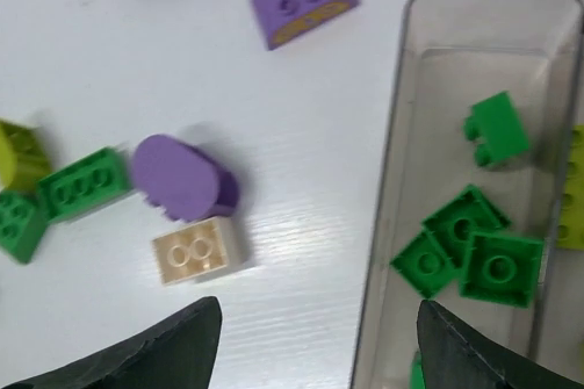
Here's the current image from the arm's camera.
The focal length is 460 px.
If you crop this photo from the top edge downward, is the small green brick @ x=503, y=264 the last of the two to be cut away, compared with the dark green lego @ x=495, y=122?
Answer: yes
Suppose a camera move to centre the dark green lego @ x=495, y=122 is too large. Which side of centre will the dark green lego @ x=495, y=122 end up on, right or left?
Answer: left
